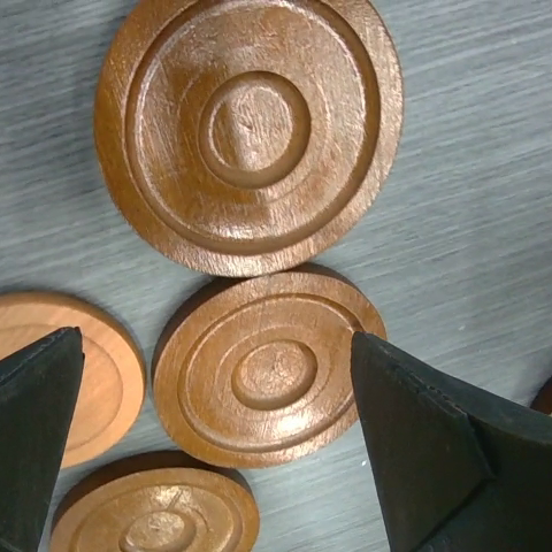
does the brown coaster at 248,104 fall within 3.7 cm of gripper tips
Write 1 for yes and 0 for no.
0
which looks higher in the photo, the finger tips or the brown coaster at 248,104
the brown coaster at 248,104
